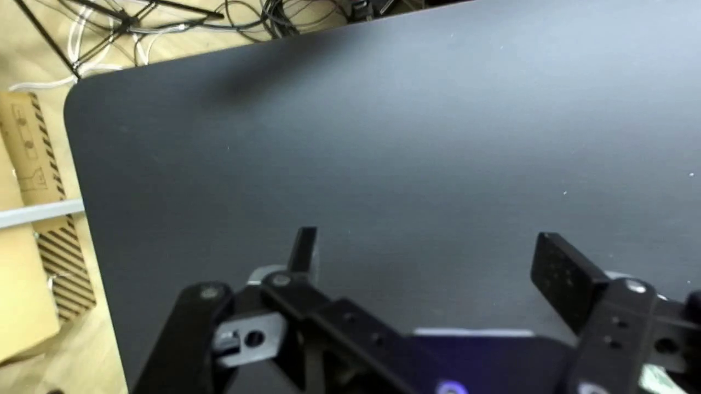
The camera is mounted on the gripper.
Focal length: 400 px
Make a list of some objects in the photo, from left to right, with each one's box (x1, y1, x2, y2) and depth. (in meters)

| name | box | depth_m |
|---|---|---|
| brown cardboard box | [0, 92, 95, 362] | 1.325 |
| white cable | [8, 6, 122, 91] | 1.458 |

